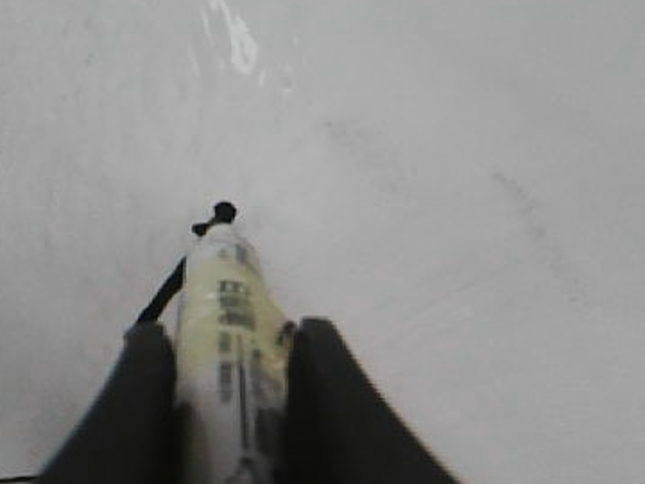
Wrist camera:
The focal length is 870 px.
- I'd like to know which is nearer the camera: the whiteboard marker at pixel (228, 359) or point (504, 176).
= whiteboard marker at pixel (228, 359)
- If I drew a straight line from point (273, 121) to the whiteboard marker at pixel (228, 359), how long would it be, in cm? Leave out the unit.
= 10.1
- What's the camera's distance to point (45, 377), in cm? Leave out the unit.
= 22.1
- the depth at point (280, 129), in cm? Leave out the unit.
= 19.7
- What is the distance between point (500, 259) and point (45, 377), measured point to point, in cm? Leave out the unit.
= 11.7
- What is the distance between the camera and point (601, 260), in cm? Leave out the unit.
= 17.2
